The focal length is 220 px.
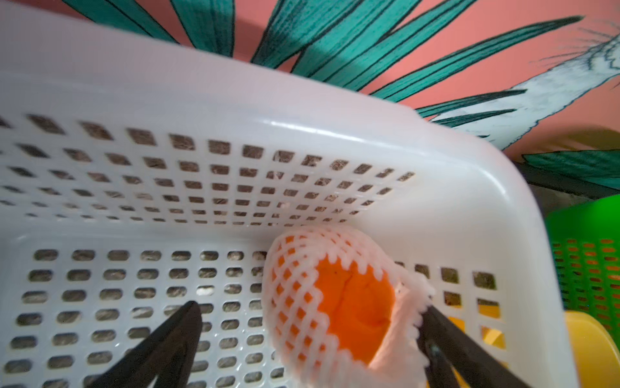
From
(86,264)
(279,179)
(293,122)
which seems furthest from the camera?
(86,264)

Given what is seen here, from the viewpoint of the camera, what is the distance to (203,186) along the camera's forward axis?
87 millimetres

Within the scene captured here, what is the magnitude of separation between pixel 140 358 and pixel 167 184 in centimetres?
5.3

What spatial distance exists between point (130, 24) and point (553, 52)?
10.16 inches

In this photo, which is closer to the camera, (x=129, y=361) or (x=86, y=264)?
(x=129, y=361)

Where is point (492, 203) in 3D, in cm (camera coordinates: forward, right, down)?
(8.4, 7.3, 0.6)

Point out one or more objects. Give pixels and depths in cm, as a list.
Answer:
- white basket (335, 134): 6.7 cm

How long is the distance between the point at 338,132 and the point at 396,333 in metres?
0.077

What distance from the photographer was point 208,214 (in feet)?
0.365

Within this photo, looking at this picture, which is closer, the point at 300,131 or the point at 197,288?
the point at 300,131

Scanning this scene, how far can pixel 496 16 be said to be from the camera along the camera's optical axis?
0.399ft

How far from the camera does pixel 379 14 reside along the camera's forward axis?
0.394ft

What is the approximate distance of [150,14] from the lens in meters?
0.113

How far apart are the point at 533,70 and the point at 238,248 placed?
9.42 inches

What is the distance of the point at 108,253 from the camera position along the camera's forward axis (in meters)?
0.122

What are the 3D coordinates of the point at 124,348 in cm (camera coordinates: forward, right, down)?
(11.7, -9.7, 8.1)

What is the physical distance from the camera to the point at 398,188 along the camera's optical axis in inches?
3.86

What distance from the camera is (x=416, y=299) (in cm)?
8.8
